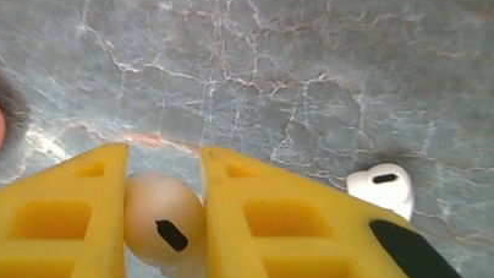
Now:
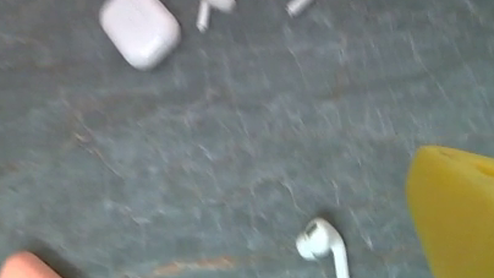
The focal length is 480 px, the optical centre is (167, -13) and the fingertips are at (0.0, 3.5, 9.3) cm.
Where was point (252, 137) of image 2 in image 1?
[334, 20]
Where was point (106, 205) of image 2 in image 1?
[79, 27]
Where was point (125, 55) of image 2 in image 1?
out of view
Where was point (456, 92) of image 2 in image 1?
out of view
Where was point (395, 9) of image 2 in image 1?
out of view
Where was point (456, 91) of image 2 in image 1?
out of view
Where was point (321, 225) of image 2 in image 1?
[401, 177]
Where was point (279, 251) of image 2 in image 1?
[313, 176]
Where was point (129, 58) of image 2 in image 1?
out of view
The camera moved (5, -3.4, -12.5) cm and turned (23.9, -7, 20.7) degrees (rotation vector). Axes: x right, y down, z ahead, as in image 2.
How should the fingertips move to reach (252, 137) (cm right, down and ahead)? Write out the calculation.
Same point in image 1: (334, 20)
Lens distortion: small
With the camera's turn undone = (334, 20) rotated by (-23.9, 7, -20.7) degrees = (464, 156)
Disparity in x = 464 - 252 = 212 px
Pixels from centre = 464 - 167 = 297 px
Depth = (focal length * move right - pixels from centre * move ahead) / disparity = (480 * 5 - 297 * (-12.5)) / 212 = (2400 - (-3712.5)) / 212 = 6112.5 / 212 = 28.8 cm
Right of the camera = (x - centre x) * depth / focal length = (252 - 167) * 28.8 / 480 = 5.1 cm
Down from the camera = (y - centre y) * depth / focal length = (137 - (-13)) * 28.8 / 480 = 9.0 cm
From the fingertips = (right, down, depth) - fingertips = (5.1, 9.0, 28.8) - (0.0, 3.5, 9.3) = (5.1, 5.5, 19.5) cm
Would closing now pinch that exact spot? no
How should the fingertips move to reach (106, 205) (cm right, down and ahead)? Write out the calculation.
Same point in image 1: (79, 27)
Lens distortion: small
With the camera's turn undone = (79, 27) rotated by (-23.9, 7, -20.7) degrees = (192, 266)
Disparity in x = 192 - 106 = 86 px
Pixels from centre = 192 - 167 = 25 px
Depth = (focal length * move right - pixels from centre * move ahead) / disparity = (480 * 5 - 25 * (-12.5)) / 86 = (2400 - (-312.5)) / 86 = 2712.5 / 86 = 31.5 cm
Right of the camera = (x - centre x) * depth / focal length = (106 - 167) * 31.5 / 480 = -4.0 cm
Down from the camera = (y - centre y) * depth / focal length = (205 - (-13)) * 31.5 / 480 = 14.3 cm
From the fingertips = (right, down, depth) - fingertips = (-4.0, 14.3, 31.5) - (0.0, 3.5, 9.3) = (-4.0, 10.8, 22.2) cm
Would closing now pinch that exact spot? no
